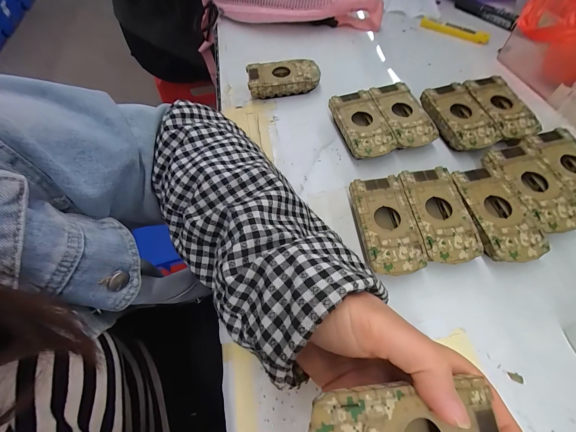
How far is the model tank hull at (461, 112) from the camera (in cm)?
31.2
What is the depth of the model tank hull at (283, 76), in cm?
36.3
